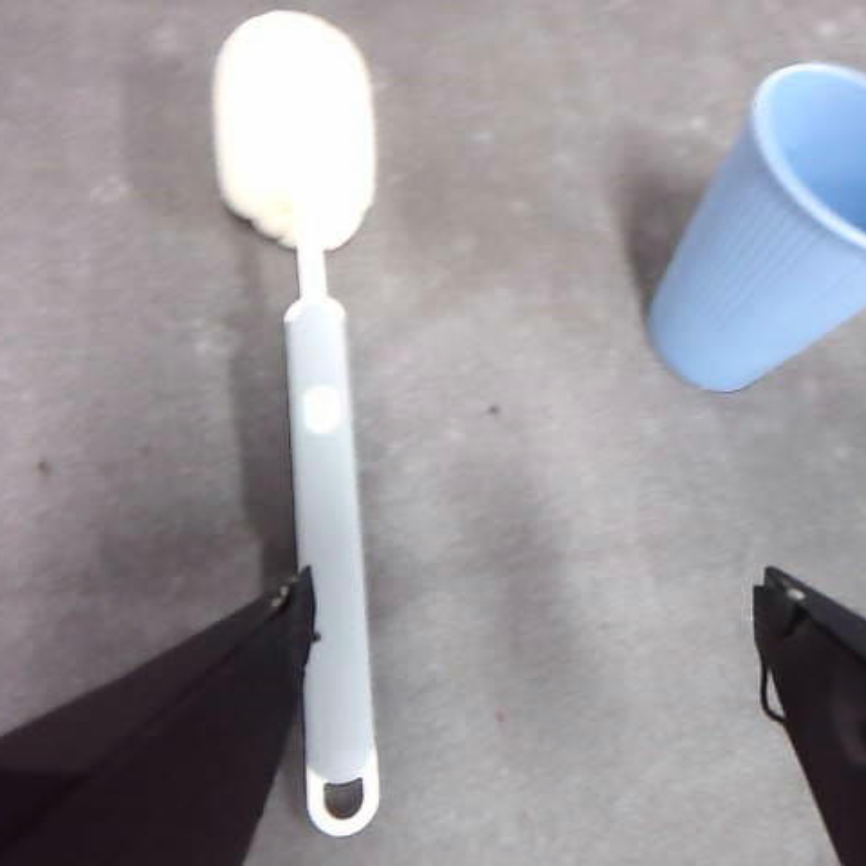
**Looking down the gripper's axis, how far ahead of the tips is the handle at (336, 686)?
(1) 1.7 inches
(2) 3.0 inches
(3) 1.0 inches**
(2) 3.0 inches

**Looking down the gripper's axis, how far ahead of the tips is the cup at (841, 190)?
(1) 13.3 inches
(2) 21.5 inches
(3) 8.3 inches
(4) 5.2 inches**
(3) 8.3 inches

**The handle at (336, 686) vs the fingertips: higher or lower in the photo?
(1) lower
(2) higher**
(1) lower

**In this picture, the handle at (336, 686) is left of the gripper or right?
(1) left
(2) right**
(1) left

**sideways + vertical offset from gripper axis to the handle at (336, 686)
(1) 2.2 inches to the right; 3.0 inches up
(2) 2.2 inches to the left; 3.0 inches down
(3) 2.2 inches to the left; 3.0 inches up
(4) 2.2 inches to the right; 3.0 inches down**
(2) 2.2 inches to the left; 3.0 inches down

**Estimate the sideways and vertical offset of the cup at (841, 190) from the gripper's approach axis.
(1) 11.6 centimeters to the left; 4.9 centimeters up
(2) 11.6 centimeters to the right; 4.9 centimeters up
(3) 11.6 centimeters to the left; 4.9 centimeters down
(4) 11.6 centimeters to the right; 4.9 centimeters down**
(2) 11.6 centimeters to the right; 4.9 centimeters up

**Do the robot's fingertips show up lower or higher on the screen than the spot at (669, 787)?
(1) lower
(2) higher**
(2) higher

